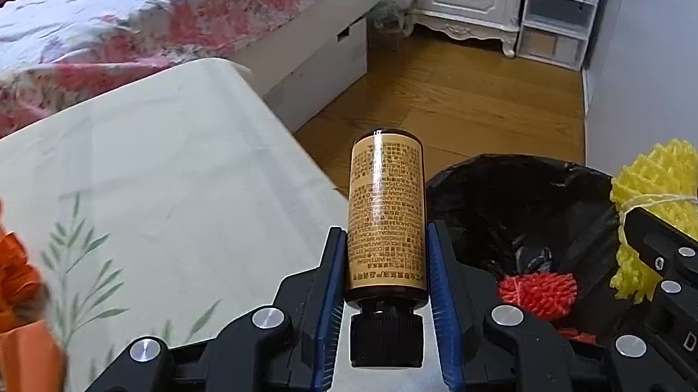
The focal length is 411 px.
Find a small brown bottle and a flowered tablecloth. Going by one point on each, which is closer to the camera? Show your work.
Small brown bottle: at (385, 211), depth ~ 11.0 cm
Flowered tablecloth: at (147, 197), depth ~ 23.6 cm
Compare the depths: 11.0 < 23.6
Closer to the camera: small brown bottle
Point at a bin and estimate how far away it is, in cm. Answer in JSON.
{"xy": [514, 197], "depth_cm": 38.6}
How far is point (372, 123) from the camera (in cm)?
137.9
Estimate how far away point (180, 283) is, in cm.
18.9
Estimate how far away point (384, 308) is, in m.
0.10
